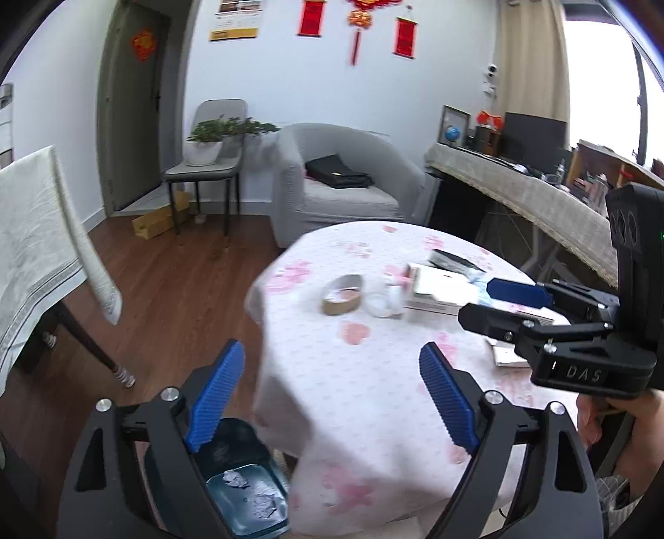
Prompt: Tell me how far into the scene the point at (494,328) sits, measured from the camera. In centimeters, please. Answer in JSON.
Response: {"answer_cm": 12.2}

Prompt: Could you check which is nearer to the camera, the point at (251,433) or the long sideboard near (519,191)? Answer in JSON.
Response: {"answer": "point at (251,433)"}

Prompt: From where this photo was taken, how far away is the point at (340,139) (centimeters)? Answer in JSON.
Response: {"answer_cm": 140.2}

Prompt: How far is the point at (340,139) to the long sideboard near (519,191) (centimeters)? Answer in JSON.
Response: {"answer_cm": 105.1}

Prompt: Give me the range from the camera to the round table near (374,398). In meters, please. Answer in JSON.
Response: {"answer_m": 0.183}

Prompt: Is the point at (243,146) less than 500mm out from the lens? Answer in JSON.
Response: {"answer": false}

